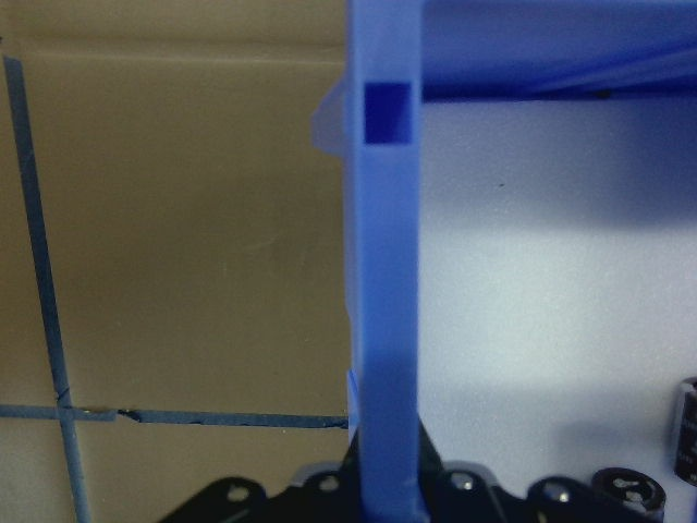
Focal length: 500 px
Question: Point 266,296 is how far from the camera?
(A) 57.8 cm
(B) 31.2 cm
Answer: (B)

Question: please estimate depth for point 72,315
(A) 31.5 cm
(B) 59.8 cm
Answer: (A)

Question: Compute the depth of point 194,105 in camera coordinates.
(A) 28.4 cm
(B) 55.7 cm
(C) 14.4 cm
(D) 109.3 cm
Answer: (A)

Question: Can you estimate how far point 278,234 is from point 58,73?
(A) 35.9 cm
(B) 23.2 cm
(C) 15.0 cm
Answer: (C)

